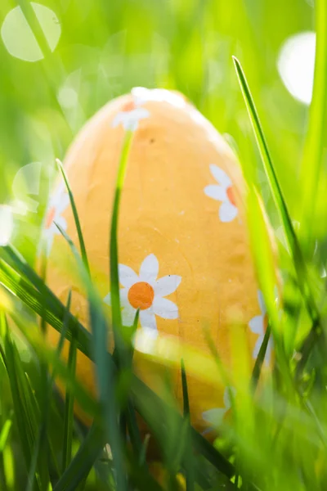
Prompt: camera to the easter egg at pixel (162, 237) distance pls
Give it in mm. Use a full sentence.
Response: The estimated depth of the easter egg at pixel (162, 237) from the camera is 156 mm.

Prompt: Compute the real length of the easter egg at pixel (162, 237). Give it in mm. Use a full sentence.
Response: At its longest, the easter egg at pixel (162, 237) measures roughly 58 mm.

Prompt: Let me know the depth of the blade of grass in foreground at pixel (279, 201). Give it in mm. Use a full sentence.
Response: Seen from the camera, the blade of grass in foreground at pixel (279, 201) lies at a depth of 142 mm.

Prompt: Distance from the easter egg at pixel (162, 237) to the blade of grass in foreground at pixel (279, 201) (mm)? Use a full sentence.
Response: distance from the blade of grass in foreground at pixel (279, 201) to the easter egg at pixel (162, 237) is roughly 23 mm

